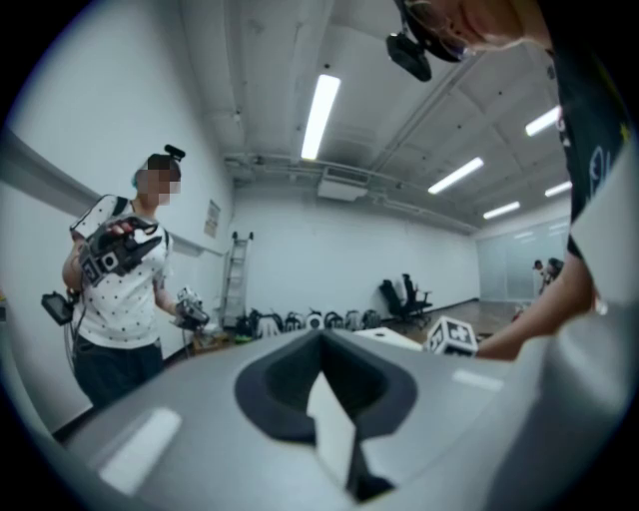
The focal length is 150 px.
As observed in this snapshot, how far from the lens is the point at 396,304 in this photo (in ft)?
9.852

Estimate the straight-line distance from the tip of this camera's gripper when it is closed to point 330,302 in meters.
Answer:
3.084

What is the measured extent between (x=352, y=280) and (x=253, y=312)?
2.118 meters

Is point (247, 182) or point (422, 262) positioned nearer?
point (247, 182)

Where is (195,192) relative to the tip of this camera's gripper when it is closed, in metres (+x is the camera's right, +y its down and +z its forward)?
(-1.619, -0.860, 1.400)

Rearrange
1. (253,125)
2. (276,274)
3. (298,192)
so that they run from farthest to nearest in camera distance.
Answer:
(298,192) > (276,274) > (253,125)

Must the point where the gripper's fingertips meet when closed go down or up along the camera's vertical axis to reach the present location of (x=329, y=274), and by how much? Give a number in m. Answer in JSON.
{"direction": "down", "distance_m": 0.365}

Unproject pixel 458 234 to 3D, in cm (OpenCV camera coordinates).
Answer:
(525.3, -80.5, 455.3)

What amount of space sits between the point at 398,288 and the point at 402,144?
3.197 m

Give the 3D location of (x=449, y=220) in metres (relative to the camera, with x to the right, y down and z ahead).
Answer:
(3.948, -1.079, 3.745)

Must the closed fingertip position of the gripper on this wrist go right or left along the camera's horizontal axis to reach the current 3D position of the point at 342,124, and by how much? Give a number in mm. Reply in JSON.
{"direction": "right", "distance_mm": 345}

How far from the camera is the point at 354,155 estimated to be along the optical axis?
2.678 m

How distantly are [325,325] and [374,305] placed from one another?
4.646ft

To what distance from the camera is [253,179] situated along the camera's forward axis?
2805 millimetres

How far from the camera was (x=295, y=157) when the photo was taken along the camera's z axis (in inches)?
85.73

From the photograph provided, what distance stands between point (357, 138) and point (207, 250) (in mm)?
3179

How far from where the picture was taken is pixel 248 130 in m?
1.851

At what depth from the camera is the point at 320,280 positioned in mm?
3062

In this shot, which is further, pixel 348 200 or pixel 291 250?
pixel 348 200

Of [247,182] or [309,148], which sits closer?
[309,148]

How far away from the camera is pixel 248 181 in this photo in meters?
2.890

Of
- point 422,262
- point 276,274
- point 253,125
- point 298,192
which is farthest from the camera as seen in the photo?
point 422,262

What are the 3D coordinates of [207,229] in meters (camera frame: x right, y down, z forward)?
(-1.727, -0.395, 1.946)

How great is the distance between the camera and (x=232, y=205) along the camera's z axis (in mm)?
2826

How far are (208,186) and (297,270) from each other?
2.138m

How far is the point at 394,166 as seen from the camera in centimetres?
301.2

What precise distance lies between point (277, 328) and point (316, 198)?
2.777 meters
